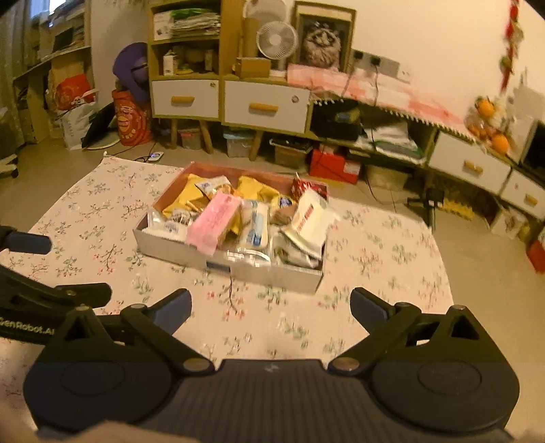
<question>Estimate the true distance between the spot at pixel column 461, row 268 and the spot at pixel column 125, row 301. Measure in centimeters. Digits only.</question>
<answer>111.1</answer>
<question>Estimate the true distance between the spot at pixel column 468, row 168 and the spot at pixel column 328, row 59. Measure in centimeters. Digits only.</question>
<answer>83.0</answer>
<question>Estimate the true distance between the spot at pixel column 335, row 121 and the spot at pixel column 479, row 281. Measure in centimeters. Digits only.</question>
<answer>90.4</answer>
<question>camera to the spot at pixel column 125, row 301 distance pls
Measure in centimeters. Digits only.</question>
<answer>28.2</answer>
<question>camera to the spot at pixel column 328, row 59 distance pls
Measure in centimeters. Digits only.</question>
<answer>99.0</answer>
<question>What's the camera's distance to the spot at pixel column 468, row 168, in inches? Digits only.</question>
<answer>33.9</answer>
